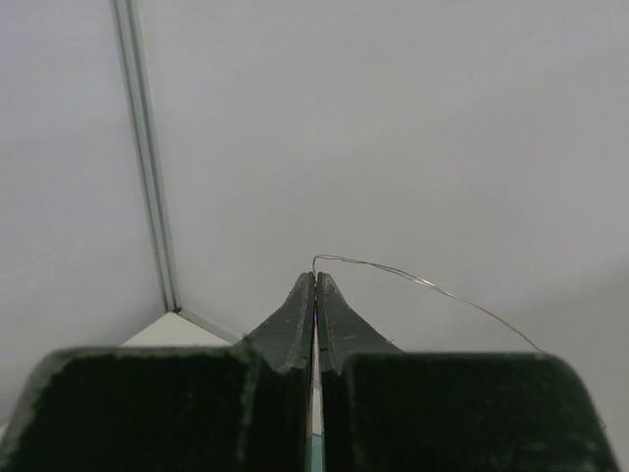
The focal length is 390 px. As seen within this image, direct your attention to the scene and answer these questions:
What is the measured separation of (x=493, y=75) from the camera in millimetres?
402

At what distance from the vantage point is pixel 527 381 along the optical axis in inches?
1.25

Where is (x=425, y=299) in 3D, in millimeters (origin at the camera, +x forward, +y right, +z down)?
(555, 153, 88)

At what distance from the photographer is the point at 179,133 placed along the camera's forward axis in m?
0.690

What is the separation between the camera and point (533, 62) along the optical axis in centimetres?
38.0

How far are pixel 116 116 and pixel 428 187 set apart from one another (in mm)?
564

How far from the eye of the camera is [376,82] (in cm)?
46.9

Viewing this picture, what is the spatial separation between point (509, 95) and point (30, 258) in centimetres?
74.5

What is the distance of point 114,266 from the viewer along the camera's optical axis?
0.777 meters

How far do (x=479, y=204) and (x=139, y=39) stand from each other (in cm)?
60.7

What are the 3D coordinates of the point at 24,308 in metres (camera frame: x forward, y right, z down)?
(0.650, -0.505, 0.119)

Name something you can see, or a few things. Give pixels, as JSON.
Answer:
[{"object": "thin wire", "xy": [425, 283]}]

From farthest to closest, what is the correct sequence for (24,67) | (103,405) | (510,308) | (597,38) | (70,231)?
(70,231)
(24,67)
(510,308)
(597,38)
(103,405)

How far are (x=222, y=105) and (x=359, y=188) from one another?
26.3cm

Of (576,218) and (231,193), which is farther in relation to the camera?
(231,193)

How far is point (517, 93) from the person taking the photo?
1.305ft

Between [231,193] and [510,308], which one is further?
[231,193]

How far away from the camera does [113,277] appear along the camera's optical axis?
78.3 cm
